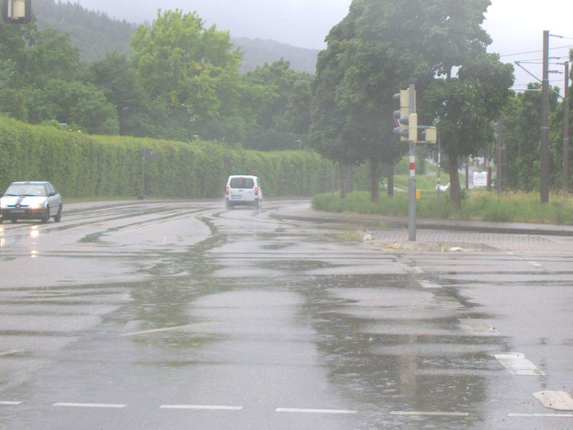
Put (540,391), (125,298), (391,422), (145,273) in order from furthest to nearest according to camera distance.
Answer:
(145,273) → (125,298) → (540,391) → (391,422)

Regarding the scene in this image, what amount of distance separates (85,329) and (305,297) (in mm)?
4166

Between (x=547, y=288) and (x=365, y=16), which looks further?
(x=365, y=16)

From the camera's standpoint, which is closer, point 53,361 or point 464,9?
point 53,361

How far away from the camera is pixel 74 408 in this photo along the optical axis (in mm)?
10407

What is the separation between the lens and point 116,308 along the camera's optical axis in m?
17.4

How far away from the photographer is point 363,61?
55224 mm

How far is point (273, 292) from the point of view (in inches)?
788

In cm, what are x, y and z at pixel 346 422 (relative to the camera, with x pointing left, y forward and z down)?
(-36, 957, 121)

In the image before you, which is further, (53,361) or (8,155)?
(8,155)

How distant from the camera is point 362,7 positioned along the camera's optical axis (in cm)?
6419

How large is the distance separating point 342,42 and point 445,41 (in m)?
12.4

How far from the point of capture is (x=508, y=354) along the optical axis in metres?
13.4

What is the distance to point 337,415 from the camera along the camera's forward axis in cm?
1002

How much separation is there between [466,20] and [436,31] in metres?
1.05

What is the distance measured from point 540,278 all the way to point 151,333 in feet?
29.6

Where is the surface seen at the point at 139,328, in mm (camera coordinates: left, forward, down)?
(1378, 15321, 1063)

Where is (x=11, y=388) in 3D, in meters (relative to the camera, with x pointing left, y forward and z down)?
(1.87, 11.12, 1.18)

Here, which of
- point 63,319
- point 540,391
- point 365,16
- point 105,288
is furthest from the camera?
point 365,16

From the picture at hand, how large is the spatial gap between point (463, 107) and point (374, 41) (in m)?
3.58

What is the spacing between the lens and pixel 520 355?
13.3 metres

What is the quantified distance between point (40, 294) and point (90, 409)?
31.4 feet

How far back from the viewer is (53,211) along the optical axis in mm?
52253
